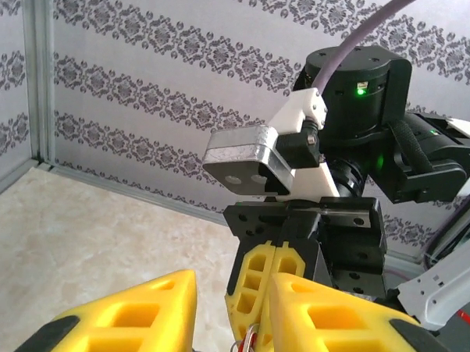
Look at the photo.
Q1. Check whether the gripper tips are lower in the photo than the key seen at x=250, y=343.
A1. No.

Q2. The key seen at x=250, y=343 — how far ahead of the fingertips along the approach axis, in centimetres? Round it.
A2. 3 centimetres from the fingertips.

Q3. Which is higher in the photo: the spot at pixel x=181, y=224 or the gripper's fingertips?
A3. The spot at pixel x=181, y=224 is higher in the photo.

